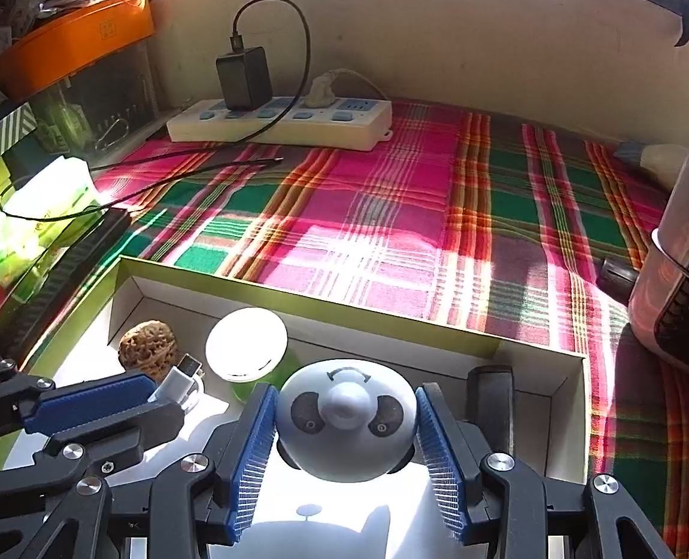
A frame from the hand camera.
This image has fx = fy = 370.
point [331, 324] to point [410, 419] dist (inches)	2.5
point [185, 359] to point [345, 45] dist (inches)	15.7
point [248, 198] to point [566, 208] dist (inches)	9.8
point [178, 488] camera distance (inches)	2.5
point [248, 198] camera distance (inches)	10.8
point [185, 359] z-depth (inches)	5.4
lens-to-point [566, 208] distance (inches)	9.7
point [410, 419] depth (inches)	4.2
